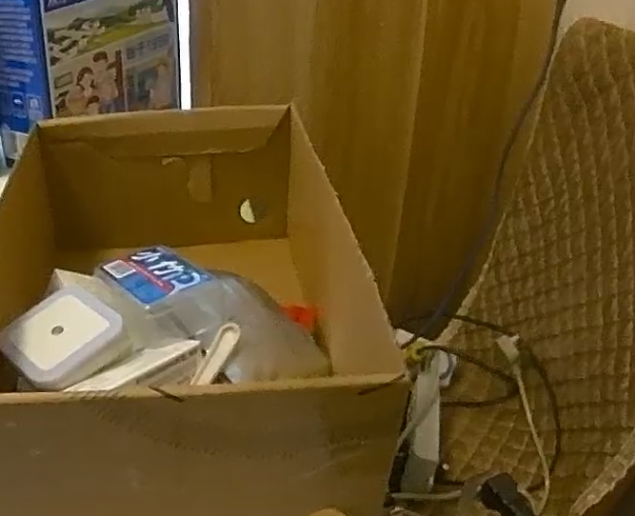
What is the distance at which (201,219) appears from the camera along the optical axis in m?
0.61

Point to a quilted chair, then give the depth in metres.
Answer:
(628,251), 0.725 metres

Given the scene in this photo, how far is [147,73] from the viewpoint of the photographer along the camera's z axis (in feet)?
2.64

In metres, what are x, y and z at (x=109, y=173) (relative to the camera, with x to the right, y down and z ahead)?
(-0.169, -0.072, 0.571)

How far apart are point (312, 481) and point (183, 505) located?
64 millimetres

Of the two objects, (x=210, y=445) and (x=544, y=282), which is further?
(x=544, y=282)

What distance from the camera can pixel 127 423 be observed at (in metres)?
0.29

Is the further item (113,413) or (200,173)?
(200,173)

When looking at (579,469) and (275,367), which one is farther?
(579,469)

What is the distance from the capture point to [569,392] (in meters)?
0.81

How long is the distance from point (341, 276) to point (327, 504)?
144 mm

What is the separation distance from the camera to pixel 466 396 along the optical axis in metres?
0.96

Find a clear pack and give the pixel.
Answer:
(162, 280)

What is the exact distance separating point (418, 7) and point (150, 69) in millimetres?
348

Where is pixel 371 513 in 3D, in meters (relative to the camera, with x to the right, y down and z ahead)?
(0.031, 0.132, 0.356)

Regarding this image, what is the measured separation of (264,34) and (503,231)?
40.8 cm

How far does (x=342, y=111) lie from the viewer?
0.93m

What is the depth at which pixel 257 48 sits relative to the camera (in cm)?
86.0

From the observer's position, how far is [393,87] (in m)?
0.93
